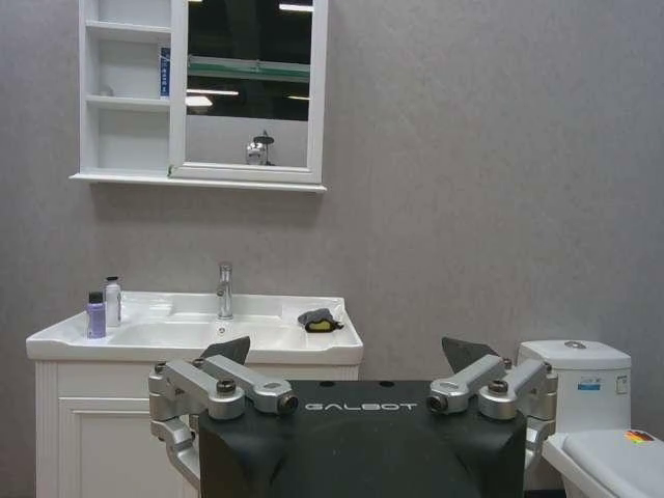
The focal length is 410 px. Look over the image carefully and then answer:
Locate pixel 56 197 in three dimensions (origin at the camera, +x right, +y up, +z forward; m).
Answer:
(-0.911, 0.183, 1.352)

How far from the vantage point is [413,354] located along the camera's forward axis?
4.938ft

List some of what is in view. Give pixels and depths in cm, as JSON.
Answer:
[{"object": "dark cap", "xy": [113, 278], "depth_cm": 119.6}]

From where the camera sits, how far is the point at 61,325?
1053 mm

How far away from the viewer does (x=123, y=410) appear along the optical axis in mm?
970

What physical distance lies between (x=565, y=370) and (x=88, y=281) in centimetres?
163.6

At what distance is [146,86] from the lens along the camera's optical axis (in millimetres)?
1321

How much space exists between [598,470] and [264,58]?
1595 millimetres

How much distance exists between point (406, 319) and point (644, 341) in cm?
94.8

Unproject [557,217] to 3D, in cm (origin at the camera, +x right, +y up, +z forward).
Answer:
(85.3, 12.9, 149.7)

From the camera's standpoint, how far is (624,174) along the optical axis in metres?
1.498

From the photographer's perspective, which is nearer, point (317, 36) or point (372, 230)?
point (317, 36)

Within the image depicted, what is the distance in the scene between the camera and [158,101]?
127.7 cm

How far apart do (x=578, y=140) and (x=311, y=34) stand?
1028mm

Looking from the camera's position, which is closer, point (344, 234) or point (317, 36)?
point (317, 36)

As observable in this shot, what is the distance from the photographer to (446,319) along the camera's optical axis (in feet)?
4.928

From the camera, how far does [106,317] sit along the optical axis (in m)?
1.206
